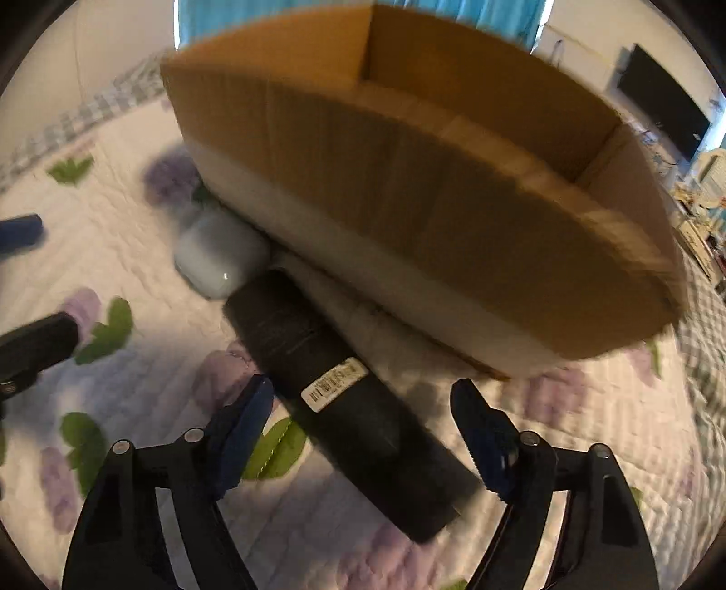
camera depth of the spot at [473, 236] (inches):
2.4
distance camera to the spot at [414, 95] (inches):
7.7
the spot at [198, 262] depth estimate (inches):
5.2
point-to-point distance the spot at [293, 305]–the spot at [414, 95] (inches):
8.4
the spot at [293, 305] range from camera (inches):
5.2
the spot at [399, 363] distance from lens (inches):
5.4
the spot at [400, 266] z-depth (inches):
3.5
